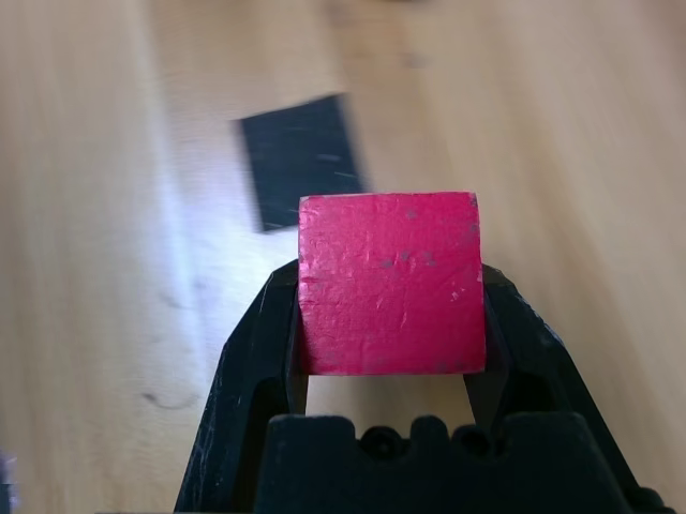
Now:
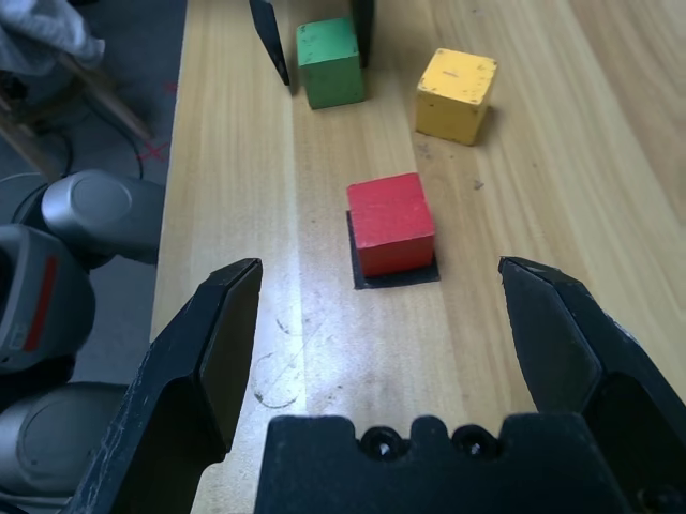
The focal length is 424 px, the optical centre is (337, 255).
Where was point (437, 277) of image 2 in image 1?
hidden
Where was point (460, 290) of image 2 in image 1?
hidden
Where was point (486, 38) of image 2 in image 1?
out of view
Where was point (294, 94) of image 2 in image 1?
out of view
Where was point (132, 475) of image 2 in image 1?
on the gripper
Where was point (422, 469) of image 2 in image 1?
on the gripper
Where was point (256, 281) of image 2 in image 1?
on the gripper
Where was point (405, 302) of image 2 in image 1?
hidden
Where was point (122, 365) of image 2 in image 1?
hidden
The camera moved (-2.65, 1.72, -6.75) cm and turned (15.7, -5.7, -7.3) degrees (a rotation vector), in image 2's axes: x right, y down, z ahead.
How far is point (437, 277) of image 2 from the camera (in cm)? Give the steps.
In image 1: hidden, so can't triangulate
Depth: about 23.9 cm
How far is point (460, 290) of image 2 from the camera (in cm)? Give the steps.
In image 1: hidden, so can't triangulate
Depth: about 23.4 cm
